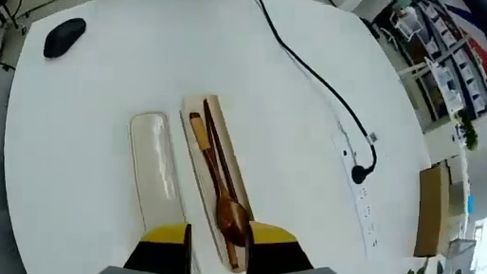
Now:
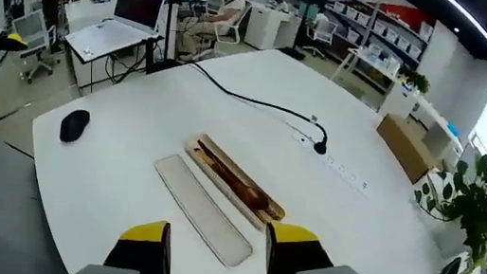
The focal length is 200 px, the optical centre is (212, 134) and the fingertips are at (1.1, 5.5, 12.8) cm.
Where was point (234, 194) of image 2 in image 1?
[213, 204]
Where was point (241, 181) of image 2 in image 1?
[230, 187]
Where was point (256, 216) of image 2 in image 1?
[225, 247]
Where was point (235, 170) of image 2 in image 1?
[231, 167]
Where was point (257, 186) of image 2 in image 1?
[247, 202]
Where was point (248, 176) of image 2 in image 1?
[243, 183]
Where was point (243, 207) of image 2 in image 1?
[215, 229]
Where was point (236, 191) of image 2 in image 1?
[217, 201]
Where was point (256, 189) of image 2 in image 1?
[243, 207]
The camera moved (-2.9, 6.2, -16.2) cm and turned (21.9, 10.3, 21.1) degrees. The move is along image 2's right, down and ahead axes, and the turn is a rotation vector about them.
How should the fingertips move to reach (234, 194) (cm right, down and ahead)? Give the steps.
Same point in image 1: (213, 204)
Lens distortion: small
With the camera's turn undone = (213, 204) rotated by (-21.9, -10.3, -21.1) degrees = (221, 308)
Disparity in y = 308 - 194 = 114 px
Pixels from centre = 308 - 134 = 174 px
Depth = (focal length · move down - pixels from centre · move ahead) / disparity = (200 · 6.2 - 174 · (-16.2)) / 114 = (1240 - (-2818.8)) / 114 = 4058.8 / 114 = 35.6 cm
Right of the camera ≈ 4.0 cm
Down from the camera ≈ 11.2 cm
Offset = (right, down, depth) - fingertips = (4.0, 11.2, 35.6) - (1.1, 5.5, 12.8) = (2.9, 5.7, 22.8) cm
Is that point where the fingertips would close? no
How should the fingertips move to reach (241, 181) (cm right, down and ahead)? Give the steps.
Same point in image 1: (230, 187)
Lens distortion: small
With the camera's turn undone = (230, 187) rotated by (-21.9, -10.3, -21.1) degrees = (231, 274)
Disparity in y = 274 - 181 = 93 px
Pixels from centre = 274 - 134 = 140 px
Depth = (focal length · move down - pixels from centre · move ahead) / disparity = (200 · 6.2 - 140 · (-16.2)) / 93 = (1240 - (-2268)) / 93 = 3508 / 93 = 37.7 cm
Right of the camera ≈ 5.5 cm
Down from the camera ≈ 9.1 cm
Offset = (right, down, depth) - fingertips = (5.5, 9.1, 37.7) - (1.1, 5.5, 12.8) = (4.4, 3.6, 24.9) cm
Is that point where the fingertips would close? no
